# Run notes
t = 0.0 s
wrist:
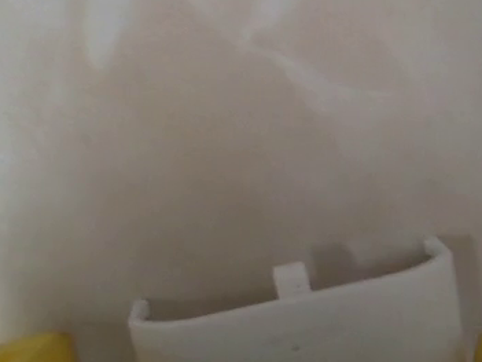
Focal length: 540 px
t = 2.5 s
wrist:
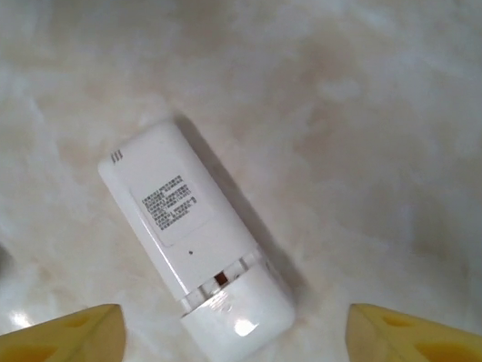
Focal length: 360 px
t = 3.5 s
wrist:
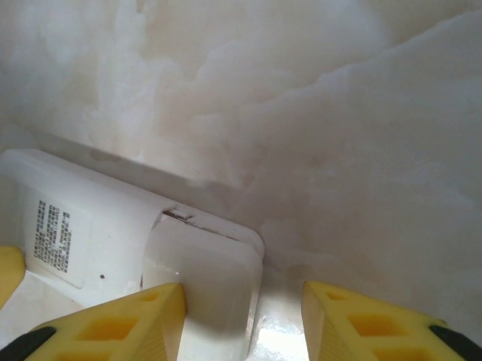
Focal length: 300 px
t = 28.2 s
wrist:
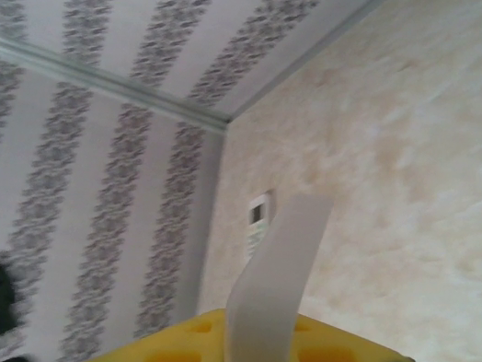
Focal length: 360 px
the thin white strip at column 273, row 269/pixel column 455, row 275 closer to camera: thin white strip at column 273, row 269
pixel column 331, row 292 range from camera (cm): 40.5
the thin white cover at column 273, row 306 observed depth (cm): 5.5
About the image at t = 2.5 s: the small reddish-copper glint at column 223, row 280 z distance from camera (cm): 19.0
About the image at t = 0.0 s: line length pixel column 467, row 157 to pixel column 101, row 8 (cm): 6.5
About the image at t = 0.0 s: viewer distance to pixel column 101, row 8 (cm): 8.4
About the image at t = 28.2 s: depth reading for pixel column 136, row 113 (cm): 83.8
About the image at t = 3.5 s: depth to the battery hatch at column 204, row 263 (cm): 9.3
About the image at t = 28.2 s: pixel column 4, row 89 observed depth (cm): 72.6
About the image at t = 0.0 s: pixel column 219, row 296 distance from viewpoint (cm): 9.5
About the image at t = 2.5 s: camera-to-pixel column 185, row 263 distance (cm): 18.9
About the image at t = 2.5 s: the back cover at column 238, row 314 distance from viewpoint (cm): 18.2
